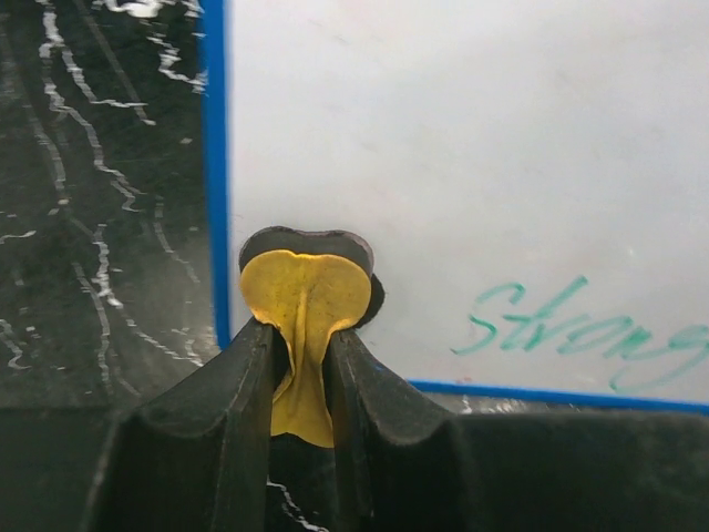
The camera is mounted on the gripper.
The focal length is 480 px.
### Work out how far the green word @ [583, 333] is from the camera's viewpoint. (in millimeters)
163

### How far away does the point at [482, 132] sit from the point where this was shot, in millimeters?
120

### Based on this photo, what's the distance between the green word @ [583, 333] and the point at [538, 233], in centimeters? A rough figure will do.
5

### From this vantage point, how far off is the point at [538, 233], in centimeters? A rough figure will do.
14

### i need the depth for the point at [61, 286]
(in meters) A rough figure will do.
0.17

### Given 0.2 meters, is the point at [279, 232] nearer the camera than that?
Yes

